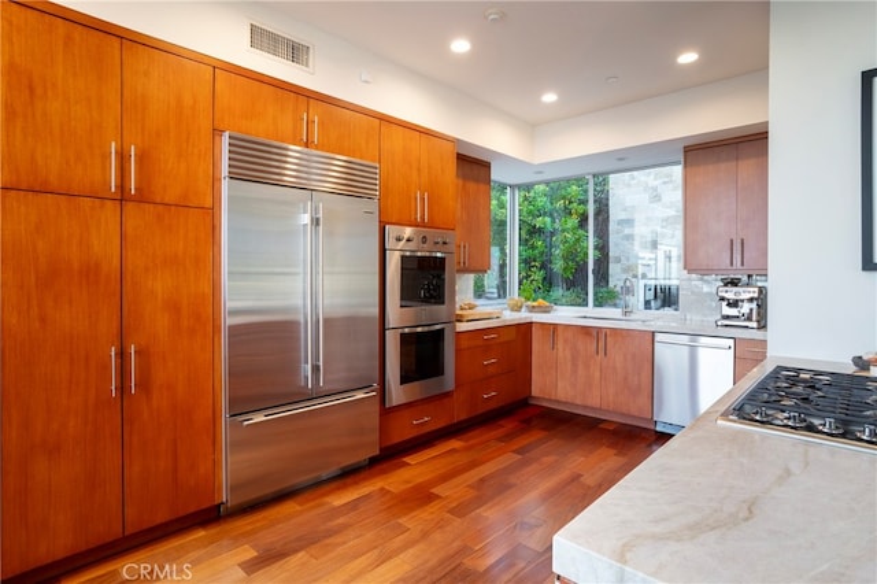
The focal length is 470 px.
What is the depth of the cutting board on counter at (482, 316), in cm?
403.5
